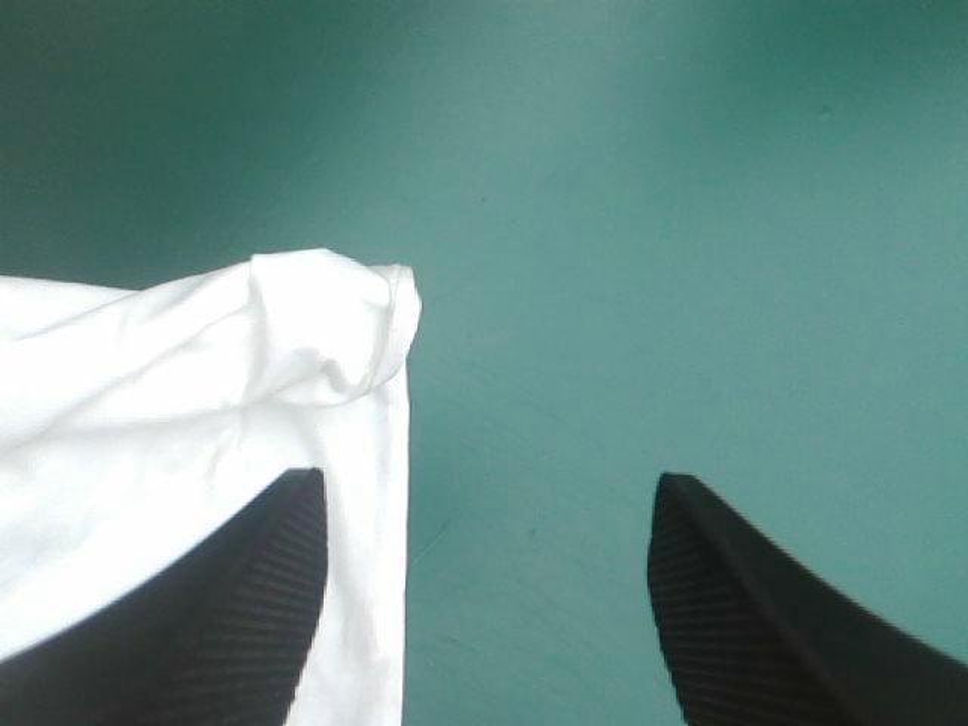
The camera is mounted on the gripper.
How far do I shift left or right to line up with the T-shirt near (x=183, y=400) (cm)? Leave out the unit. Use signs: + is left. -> +12
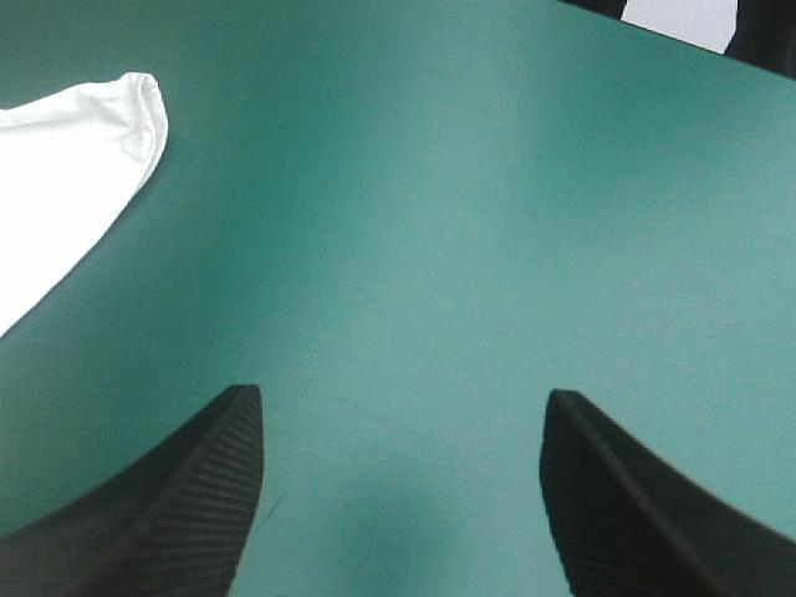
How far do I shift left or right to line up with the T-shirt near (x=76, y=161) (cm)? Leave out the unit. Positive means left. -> +21
